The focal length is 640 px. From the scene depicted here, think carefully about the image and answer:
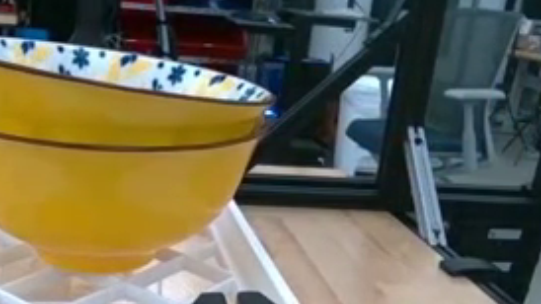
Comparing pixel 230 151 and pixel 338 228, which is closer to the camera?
pixel 230 151

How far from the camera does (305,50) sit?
3801mm

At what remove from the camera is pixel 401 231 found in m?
0.767

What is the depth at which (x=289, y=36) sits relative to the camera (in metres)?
3.778

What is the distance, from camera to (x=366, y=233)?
2.437ft

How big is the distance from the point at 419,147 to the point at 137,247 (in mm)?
644

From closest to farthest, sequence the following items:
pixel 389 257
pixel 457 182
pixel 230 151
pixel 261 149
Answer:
pixel 230 151 → pixel 389 257 → pixel 261 149 → pixel 457 182

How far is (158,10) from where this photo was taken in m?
4.542

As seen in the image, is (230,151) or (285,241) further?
(285,241)

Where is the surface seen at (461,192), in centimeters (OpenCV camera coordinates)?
(24.5, 5.6, 88.2)

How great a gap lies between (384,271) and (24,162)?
0.510 metres

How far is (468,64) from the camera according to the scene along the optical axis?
10.020 feet

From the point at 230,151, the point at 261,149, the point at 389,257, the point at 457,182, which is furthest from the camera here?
the point at 457,182

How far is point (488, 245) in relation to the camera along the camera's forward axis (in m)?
0.873

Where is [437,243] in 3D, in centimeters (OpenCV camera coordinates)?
(18.1, 10.3, 73.5)

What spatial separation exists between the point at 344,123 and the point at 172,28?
5.490ft

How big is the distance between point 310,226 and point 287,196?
7.6cm

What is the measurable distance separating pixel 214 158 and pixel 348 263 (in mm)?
478

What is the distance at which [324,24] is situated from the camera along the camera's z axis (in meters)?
3.721

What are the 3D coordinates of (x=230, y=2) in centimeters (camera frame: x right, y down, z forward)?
(-31.7, -108.0, 480.3)

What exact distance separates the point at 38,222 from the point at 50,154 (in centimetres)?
2.5

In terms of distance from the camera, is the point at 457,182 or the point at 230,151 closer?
the point at 230,151

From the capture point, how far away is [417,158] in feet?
2.614
